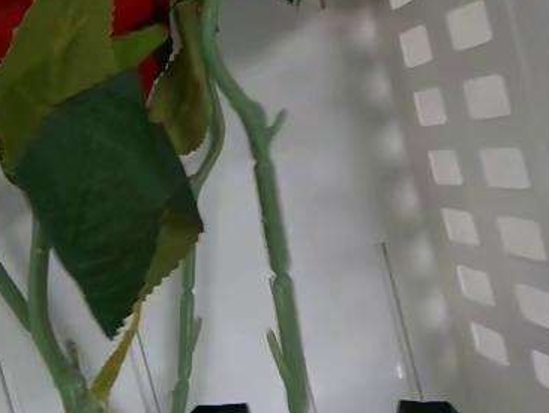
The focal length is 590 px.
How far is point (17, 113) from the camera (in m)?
0.12
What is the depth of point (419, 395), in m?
0.26
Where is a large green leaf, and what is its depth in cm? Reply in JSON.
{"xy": [114, 197], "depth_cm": 11.0}
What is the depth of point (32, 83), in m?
0.12
